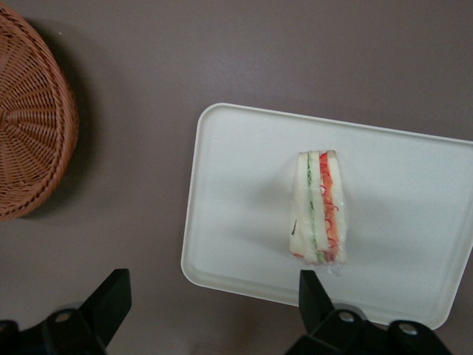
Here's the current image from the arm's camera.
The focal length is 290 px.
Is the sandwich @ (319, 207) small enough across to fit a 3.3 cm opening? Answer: no
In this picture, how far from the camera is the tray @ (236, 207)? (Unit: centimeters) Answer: 41 cm
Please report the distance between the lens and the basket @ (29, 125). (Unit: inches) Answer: 16 in
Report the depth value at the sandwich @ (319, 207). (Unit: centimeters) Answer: 33 cm
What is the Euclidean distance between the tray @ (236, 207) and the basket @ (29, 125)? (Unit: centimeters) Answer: 32 cm
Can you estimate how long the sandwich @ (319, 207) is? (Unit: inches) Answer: 6 in
